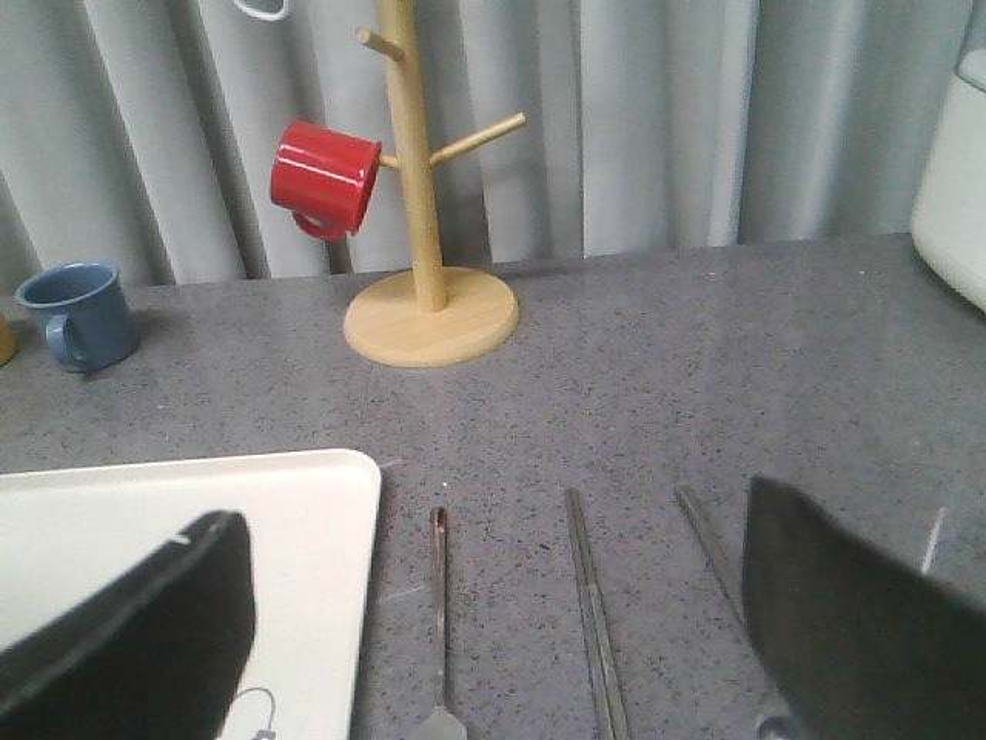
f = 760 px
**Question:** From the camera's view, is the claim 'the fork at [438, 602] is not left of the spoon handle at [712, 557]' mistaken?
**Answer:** yes

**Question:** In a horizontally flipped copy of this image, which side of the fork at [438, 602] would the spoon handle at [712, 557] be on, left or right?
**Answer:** left

